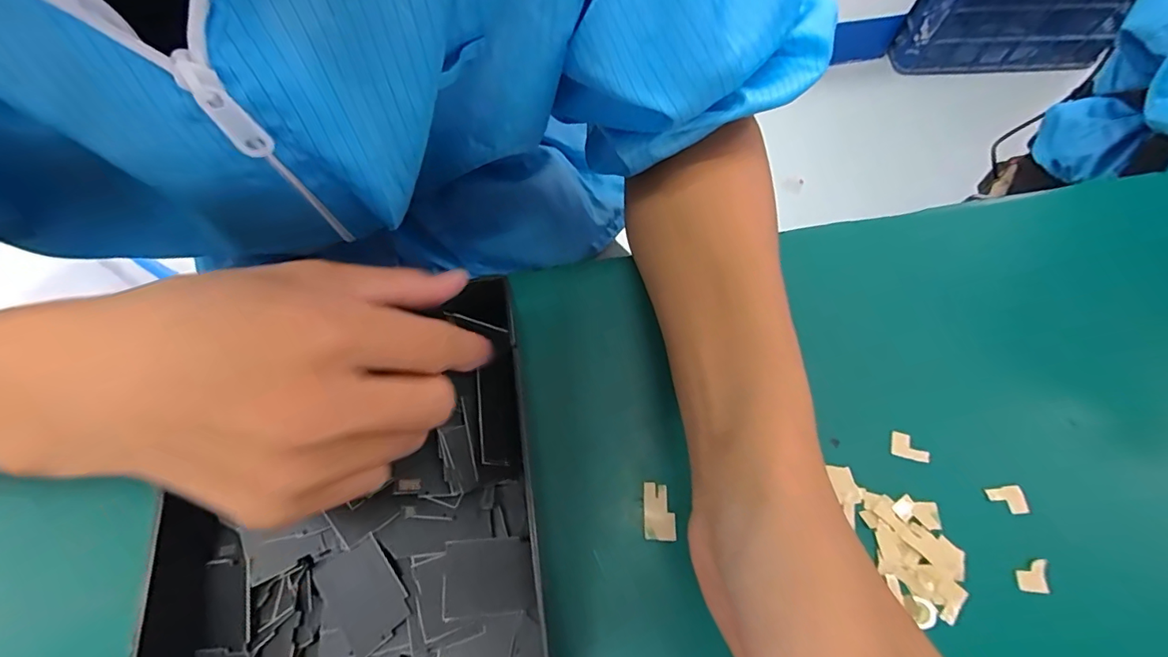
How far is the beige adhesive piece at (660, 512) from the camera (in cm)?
25.1
